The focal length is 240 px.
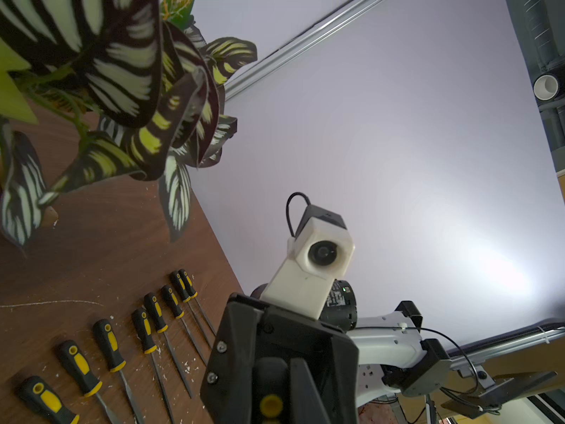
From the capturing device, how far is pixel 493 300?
0.84m

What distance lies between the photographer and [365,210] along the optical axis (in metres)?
0.82

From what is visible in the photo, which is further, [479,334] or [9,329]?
[479,334]

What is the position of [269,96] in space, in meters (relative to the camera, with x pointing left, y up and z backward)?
(0.045, 0.347, -0.805)

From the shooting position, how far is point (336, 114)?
0.80m

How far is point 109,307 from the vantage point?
0.969 feet

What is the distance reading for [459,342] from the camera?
85.5cm

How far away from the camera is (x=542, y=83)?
78.0 cm

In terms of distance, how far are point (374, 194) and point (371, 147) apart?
0.14m

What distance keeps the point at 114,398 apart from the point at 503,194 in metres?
1.07

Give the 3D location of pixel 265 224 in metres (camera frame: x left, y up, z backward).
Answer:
(0.064, -0.044, -0.832)

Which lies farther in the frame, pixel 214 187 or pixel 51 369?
pixel 214 187

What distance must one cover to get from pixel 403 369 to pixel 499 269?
693 mm

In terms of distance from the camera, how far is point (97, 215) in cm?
34.1

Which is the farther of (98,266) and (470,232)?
(470,232)

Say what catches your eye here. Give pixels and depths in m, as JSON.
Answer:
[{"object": "potted plant", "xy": [130, 92], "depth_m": 0.093}]

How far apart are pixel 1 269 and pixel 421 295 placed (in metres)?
1.00

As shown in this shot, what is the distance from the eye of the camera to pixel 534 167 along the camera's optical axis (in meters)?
0.80
